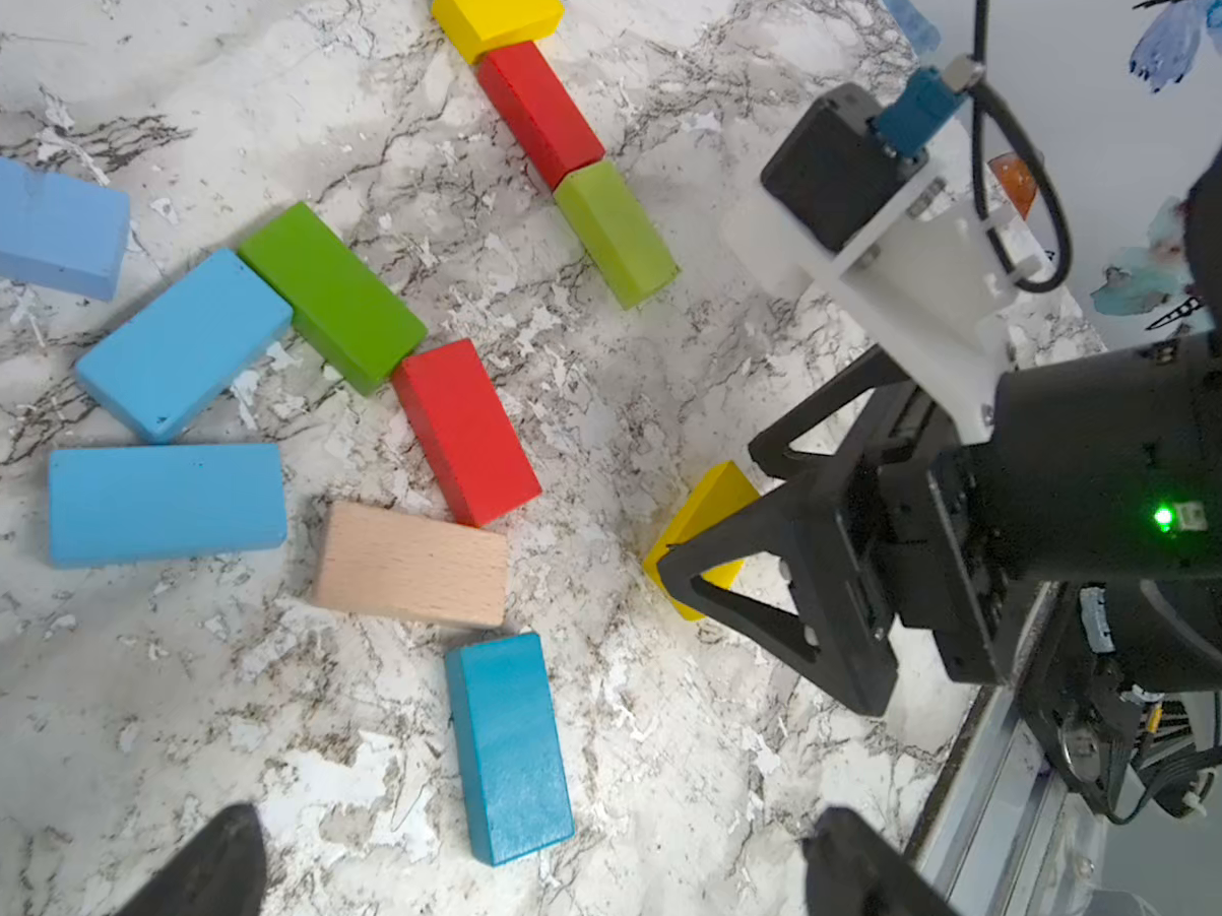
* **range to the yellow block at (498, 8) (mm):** 310
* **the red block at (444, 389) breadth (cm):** 3.1
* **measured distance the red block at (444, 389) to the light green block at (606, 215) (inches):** 4.7
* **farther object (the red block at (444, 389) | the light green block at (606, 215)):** light green block
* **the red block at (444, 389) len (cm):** 5.9
